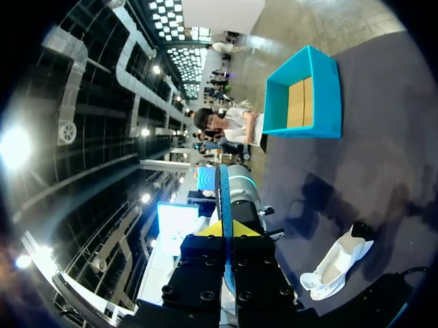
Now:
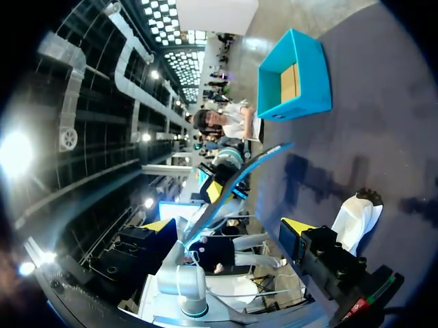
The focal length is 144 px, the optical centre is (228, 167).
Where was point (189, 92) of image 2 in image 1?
[190, 88]
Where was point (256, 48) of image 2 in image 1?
[261, 49]
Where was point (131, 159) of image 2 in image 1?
[129, 154]
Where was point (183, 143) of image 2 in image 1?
[181, 139]
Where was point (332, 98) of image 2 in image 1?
[342, 126]
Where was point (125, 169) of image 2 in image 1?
[123, 164]
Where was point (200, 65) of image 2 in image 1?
[202, 62]
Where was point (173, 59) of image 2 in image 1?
[175, 55]
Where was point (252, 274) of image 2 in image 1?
hidden
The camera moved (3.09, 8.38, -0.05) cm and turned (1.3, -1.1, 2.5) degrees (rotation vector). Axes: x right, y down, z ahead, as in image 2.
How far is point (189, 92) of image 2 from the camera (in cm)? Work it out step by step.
Same point in image 1: (190, 88)
Lens distortion: too large to triangulate
Depth by eye: about 685.6 cm
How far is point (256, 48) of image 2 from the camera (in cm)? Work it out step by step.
Same point in image 1: (261, 49)
Lens distortion: too large to triangulate
Depth by eye: about 284.5 cm
